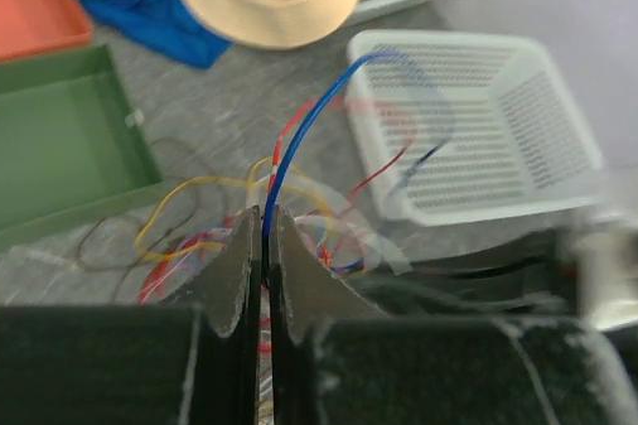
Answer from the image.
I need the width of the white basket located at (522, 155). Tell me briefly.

The real-world width of the white basket located at (522, 155) is close to 34.1 centimetres.

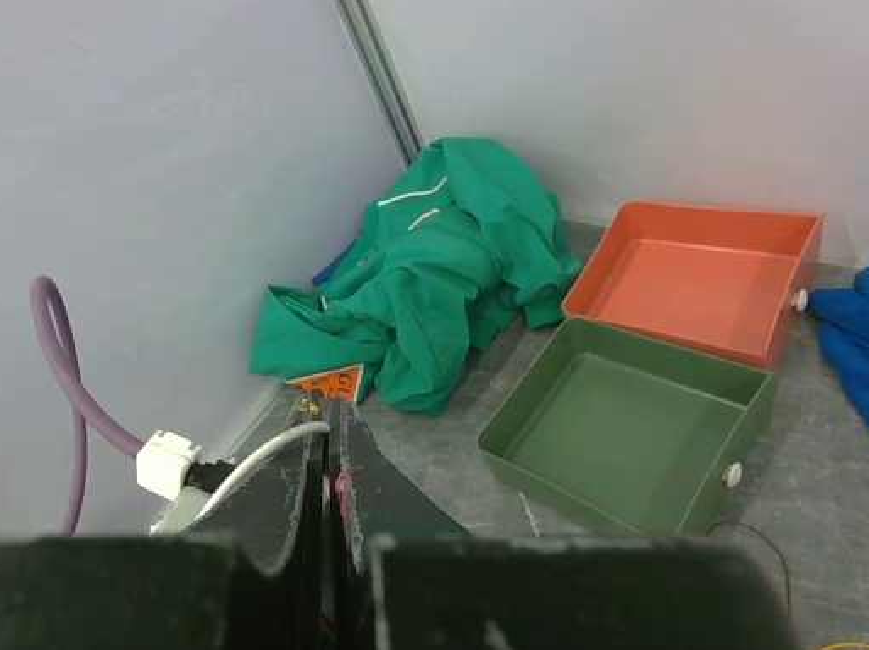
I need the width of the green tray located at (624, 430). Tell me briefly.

The real-world width of the green tray located at (624, 430) is close to 20.7 centimetres.

